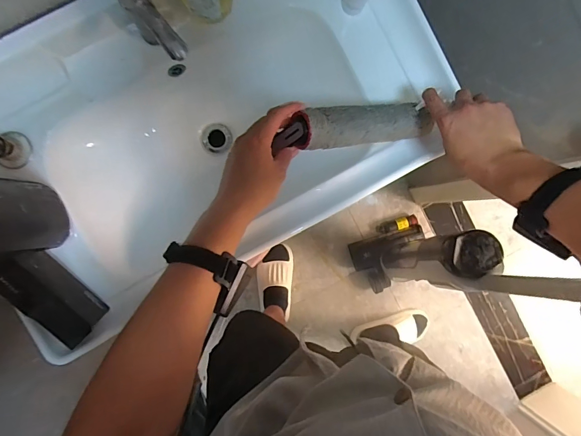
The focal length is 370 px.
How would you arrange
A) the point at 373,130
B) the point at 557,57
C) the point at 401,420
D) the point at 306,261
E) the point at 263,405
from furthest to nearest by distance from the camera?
the point at 306,261 > the point at 557,57 > the point at 373,130 > the point at 263,405 > the point at 401,420

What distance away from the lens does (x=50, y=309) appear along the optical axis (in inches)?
22.33

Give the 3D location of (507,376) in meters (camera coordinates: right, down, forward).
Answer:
(0.852, 0.621, 1.466)

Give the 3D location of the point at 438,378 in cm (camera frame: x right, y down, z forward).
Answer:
(13.4, 14.6, 33.9)

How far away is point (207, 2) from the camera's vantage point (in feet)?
1.848

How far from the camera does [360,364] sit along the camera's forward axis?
0.337 metres

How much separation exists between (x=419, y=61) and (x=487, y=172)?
0.293m

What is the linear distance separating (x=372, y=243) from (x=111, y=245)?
970 millimetres

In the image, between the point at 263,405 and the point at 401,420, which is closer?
the point at 401,420

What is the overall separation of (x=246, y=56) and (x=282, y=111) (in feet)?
0.981

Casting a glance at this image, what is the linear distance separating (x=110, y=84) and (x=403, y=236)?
1.074 metres

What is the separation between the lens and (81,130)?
0.625m

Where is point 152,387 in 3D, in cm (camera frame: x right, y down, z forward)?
(-12.0, 14.7, 32.5)

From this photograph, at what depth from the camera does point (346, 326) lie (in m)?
1.404

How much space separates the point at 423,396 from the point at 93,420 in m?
0.269

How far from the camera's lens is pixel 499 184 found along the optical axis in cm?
42.9

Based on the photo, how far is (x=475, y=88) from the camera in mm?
823

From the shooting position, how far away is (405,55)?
2.124ft

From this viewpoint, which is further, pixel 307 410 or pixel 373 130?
pixel 373 130

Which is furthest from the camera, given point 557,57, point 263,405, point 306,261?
point 306,261

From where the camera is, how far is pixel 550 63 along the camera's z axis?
63.3 centimetres

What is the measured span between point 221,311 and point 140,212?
0.330 meters
